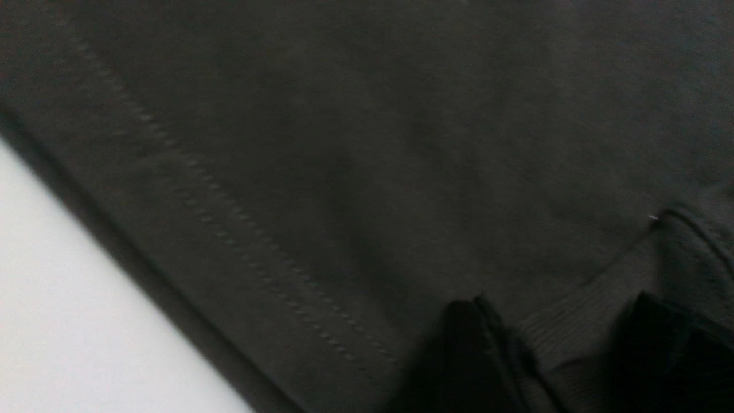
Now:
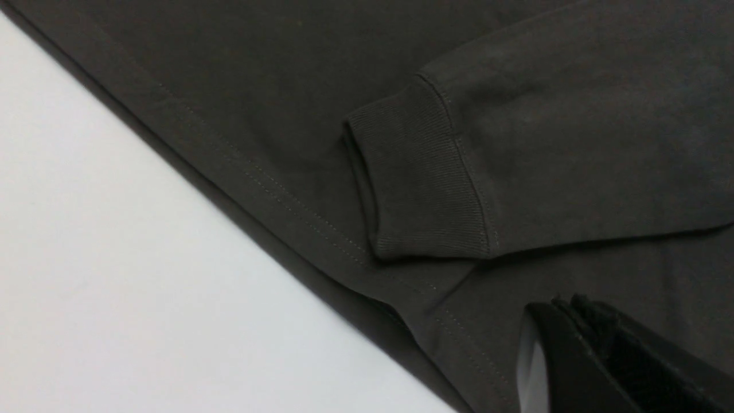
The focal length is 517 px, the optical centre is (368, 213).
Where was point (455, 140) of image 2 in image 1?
out of view
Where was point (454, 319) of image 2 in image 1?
out of view
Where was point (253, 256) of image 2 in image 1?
out of view
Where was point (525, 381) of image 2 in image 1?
on the gripper
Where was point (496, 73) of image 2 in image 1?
out of view
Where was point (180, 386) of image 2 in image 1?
out of view
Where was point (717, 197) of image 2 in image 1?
out of view
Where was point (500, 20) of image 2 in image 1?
out of view
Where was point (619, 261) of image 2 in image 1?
out of view
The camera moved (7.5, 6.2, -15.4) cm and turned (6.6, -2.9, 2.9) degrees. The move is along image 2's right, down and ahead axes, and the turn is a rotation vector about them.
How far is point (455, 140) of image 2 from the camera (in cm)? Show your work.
Match in image 1: out of view, so can't triangulate
Depth by eye: about 28.2 cm
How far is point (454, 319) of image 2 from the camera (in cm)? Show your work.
Match in image 1: out of view, so can't triangulate
Depth by eye: about 26.2 cm
